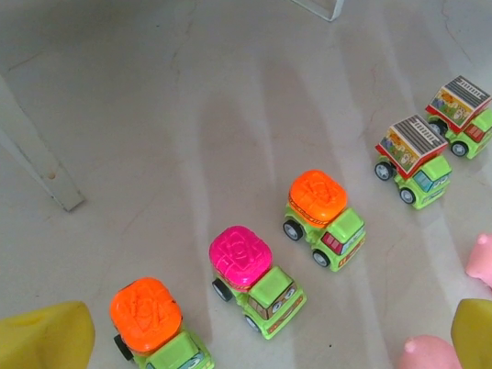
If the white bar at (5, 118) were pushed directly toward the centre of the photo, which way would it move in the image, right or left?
right
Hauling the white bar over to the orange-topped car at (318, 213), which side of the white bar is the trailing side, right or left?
left
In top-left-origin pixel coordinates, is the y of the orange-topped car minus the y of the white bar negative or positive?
positive
